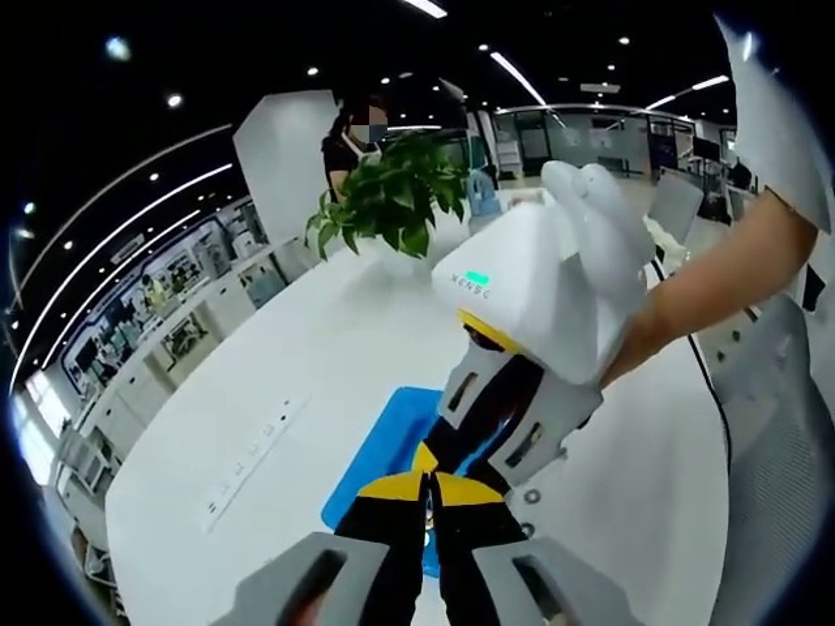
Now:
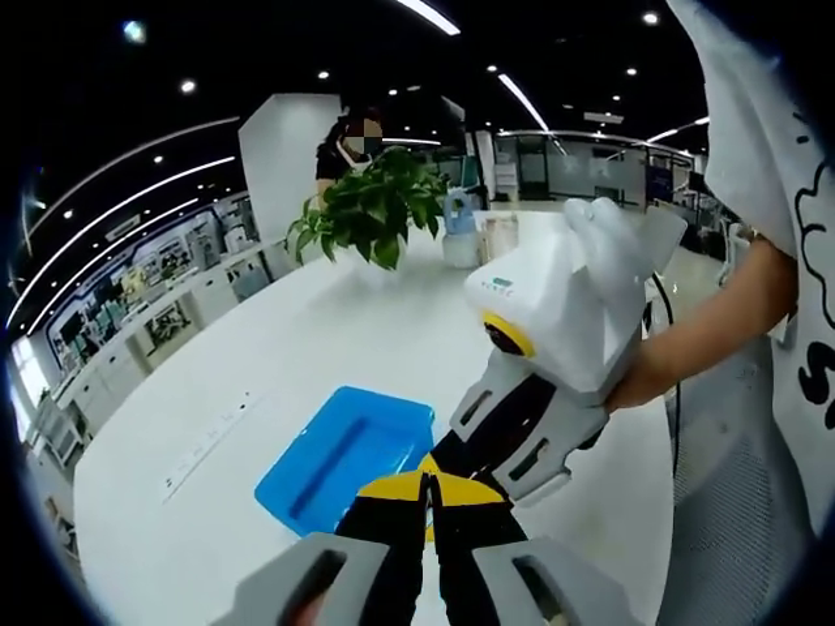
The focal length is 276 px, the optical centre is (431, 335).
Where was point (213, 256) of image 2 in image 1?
[223, 264]
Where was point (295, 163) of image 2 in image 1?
[295, 162]
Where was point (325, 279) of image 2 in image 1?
[350, 273]
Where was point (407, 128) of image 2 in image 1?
[403, 115]
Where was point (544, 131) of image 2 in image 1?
[542, 105]
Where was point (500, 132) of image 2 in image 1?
[497, 110]
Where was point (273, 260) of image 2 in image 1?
[285, 261]
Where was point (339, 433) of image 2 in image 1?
[401, 437]
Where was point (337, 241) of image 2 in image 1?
[362, 233]
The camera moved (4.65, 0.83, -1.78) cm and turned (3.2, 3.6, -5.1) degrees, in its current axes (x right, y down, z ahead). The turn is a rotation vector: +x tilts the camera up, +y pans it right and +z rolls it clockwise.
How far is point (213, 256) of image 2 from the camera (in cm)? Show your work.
Match in image 1: (223, 264)
Lens distortion: too large to triangulate
Depth ≈ 232.4 cm
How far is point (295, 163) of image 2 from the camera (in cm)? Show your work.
Match in image 1: (295, 162)
Lens distortion: too large to triangulate
Depth ≈ 229.6 cm
